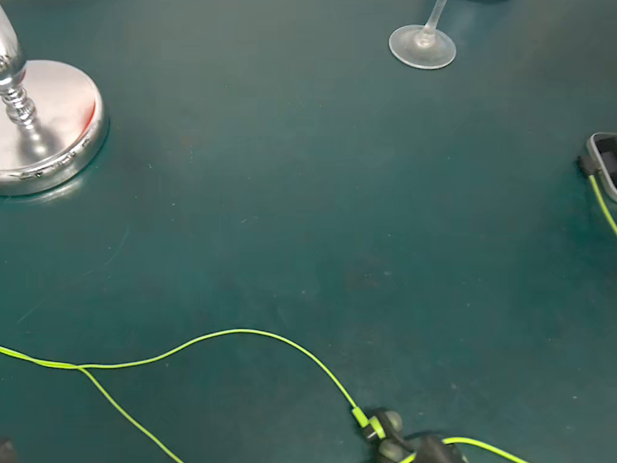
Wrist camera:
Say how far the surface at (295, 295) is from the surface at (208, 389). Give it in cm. 8.8 centimetres
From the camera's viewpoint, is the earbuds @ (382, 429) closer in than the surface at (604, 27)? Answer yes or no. yes
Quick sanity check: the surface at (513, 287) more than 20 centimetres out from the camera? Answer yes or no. yes
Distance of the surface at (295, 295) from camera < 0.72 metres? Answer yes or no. yes
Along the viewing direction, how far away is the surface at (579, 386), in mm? 309 millimetres
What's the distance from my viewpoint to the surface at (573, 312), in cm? 33.7 centimetres
